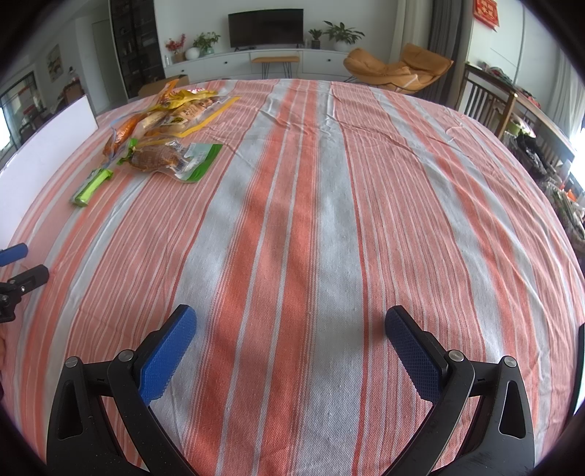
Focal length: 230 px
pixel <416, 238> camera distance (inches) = 5.6
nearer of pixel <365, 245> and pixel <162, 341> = pixel <162, 341>
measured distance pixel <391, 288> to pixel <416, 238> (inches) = 1.9
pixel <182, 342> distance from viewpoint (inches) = 3.5
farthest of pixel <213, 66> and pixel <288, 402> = pixel <213, 66>
